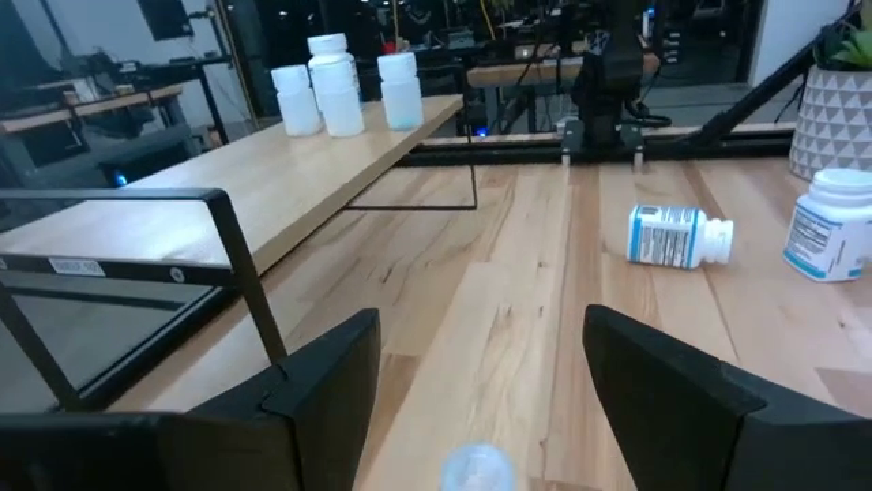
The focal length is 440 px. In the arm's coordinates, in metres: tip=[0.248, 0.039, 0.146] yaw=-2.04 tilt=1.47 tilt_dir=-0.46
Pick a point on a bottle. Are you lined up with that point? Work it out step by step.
Bottle: at (676, 239)
Going straight down, the gripper lands: below the picture
Offset right in the picture ≈ 0.190 m
Offset up in the picture ≈ 0.268 m
Picture right, in the arm's axes = (cos(yaw), sin(yaw)) = (cos(-2.04), sin(-2.04)) = (-0.452, -0.892)
Picture up, in the arm's axes = (-sin(yaw), cos(yaw)) = (0.892, -0.452)
Move = offset right * picture right + offset up * picture up = 0.190 * (-0.452, -0.892) + 0.268 * (0.892, -0.452) = (0.153, -0.291) m
Target = tip + move = (0.248, 0.039) + (0.153, -0.291) = (0.401, -0.252) m
Distance to move = sqrt(0.153^2 + (-0.291)^2) = 0.329 m
Lined up (within 0.02 m)? 0.329 >= 0.02, so no
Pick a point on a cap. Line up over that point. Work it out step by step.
Cap: at (331, 42)
Going straight down, the gripper lands: below the picture
Offset right in the picture ≈ -0.099 m
Offset up in the picture ≈ 0.338 m
Picture right, in the arm's axes = (cos(yaw), sin(yaw)) = (cos(-2.04), sin(-2.04)) = (-0.452, -0.892)
Picture up, in the arm's axes = (-sin(yaw), cos(yaw)) = (0.892, -0.452)
Move = offset right * picture right + offset up * picture up = -0.099 * (-0.452, -0.892) + 0.338 * (0.892, -0.452) = (0.346, -0.064) m
Target = tip + move = (0.248, 0.039) + (0.346, -0.064) = (0.594, -0.025) m
Distance to move = sqrt(0.346^2 + (-0.064)^2) = 0.352 m
Already lined up (within 0.02 m)? 0.352 >= 0.02, so no
